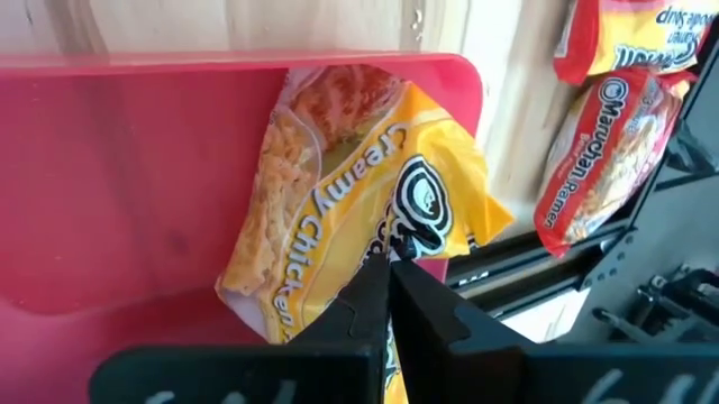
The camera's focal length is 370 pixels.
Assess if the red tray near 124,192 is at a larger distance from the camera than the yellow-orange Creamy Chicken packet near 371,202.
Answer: Yes
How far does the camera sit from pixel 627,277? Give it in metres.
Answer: 2.641 metres
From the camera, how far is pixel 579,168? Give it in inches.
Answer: 9.5 inches
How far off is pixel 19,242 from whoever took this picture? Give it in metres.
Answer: 0.140 metres
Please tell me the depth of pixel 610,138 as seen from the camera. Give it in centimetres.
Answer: 22.5 centimetres
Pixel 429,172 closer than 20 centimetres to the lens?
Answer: Yes
